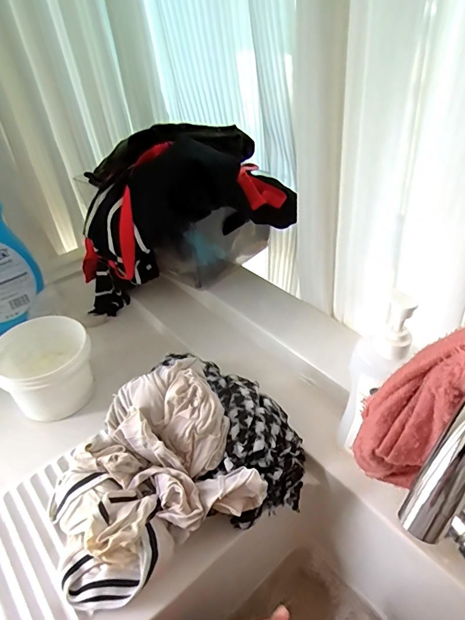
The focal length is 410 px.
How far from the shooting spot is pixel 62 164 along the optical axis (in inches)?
28.48

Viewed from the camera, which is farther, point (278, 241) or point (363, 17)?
point (278, 241)

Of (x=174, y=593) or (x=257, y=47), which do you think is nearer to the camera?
(x=174, y=593)

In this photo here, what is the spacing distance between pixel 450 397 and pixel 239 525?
0.990ft

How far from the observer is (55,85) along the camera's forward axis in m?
0.674

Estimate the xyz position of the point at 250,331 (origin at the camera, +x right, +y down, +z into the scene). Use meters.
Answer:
(0.027, 0.034, 0.631)

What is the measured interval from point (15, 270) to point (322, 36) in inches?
21.92

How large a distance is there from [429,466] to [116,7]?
78.9 centimetres

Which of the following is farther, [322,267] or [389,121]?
[322,267]

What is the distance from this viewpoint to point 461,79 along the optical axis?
12.96 inches

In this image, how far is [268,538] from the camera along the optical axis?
482 millimetres

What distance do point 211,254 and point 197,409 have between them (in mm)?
304

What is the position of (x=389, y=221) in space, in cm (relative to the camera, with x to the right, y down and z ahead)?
(17.7, -10.1, 46.0)

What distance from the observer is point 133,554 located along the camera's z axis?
0.392 meters

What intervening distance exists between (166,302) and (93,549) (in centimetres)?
41.2

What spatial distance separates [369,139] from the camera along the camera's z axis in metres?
0.411

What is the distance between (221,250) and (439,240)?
0.342m

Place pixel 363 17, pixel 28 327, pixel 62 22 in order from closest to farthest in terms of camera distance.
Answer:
1. pixel 363 17
2. pixel 28 327
3. pixel 62 22

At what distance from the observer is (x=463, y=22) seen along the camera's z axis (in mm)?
311

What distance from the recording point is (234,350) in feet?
2.082

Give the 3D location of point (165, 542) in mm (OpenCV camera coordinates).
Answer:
(-67, 234, 410)

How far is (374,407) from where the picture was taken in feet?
0.894

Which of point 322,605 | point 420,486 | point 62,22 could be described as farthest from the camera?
point 62,22
